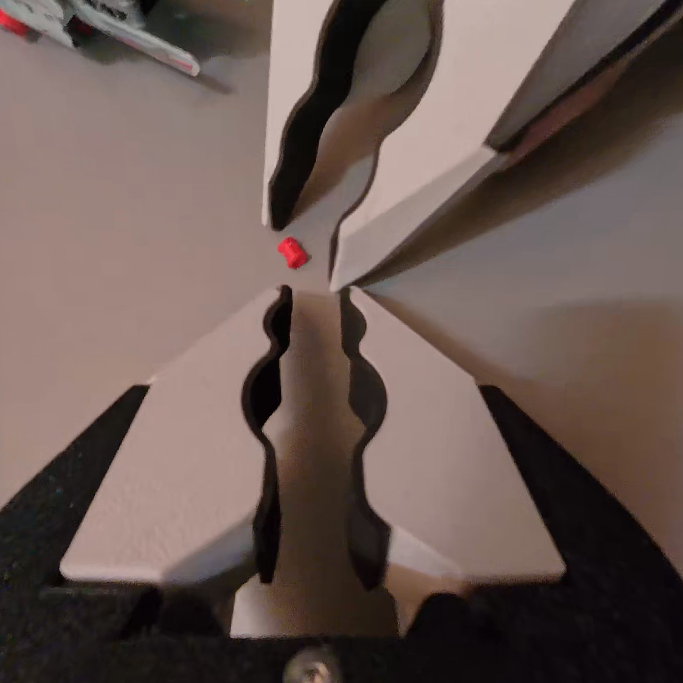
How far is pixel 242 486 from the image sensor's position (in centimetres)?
7.5

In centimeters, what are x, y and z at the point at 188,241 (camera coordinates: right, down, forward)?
(-5.5, -3.6, 17.1)

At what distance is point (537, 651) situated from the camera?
57 mm

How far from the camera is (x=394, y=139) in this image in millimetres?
118

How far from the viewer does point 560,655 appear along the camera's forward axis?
57mm

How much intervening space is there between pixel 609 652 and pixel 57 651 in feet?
0.21

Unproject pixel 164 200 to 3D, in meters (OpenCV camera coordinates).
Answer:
(-0.066, -0.052, 0.177)

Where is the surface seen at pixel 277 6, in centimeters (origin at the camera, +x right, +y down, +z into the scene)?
(-1.7, -8.7, 12.7)

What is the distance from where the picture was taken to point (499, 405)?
9.3 centimetres

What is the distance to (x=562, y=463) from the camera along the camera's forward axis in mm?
82

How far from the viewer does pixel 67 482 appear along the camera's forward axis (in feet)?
0.24

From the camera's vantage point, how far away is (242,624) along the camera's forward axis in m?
0.14

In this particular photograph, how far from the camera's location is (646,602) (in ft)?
0.21
